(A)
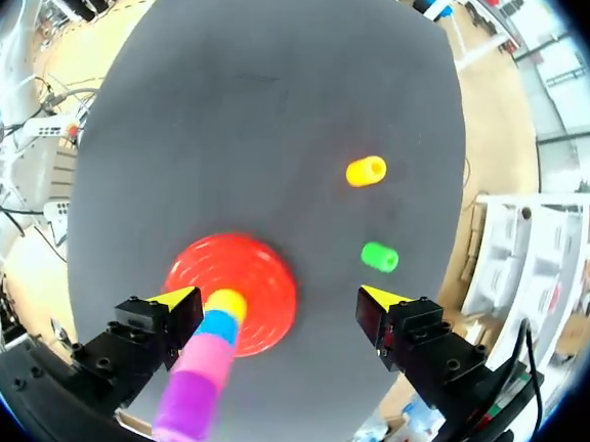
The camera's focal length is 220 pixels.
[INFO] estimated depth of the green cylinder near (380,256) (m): 0.238
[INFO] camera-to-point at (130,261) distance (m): 0.247
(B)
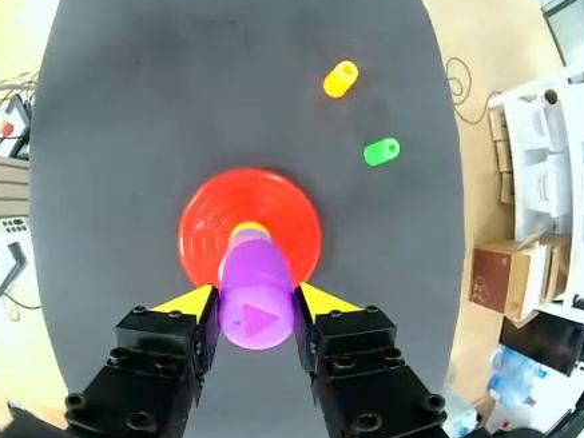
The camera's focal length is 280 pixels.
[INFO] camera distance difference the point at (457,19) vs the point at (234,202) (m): 0.866
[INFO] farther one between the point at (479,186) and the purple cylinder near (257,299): point at (479,186)
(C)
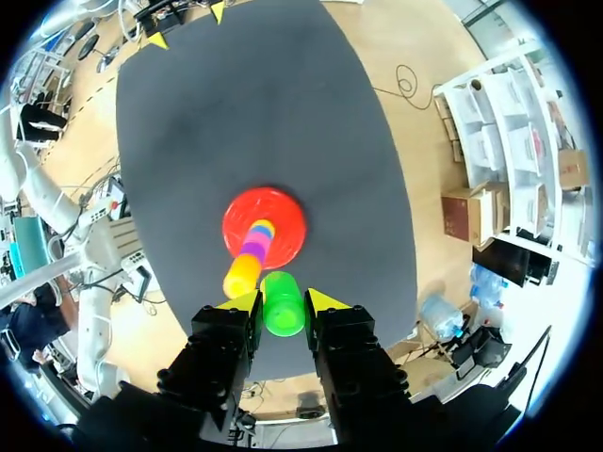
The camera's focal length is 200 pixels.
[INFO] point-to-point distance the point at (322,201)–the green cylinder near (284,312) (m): 0.336
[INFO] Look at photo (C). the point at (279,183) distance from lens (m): 0.405
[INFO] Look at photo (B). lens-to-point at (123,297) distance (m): 0.327
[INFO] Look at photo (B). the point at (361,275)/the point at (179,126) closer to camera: point at (179,126)
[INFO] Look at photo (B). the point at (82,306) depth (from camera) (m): 0.317
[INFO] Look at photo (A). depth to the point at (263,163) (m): 0.255
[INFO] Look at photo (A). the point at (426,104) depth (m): 0.269
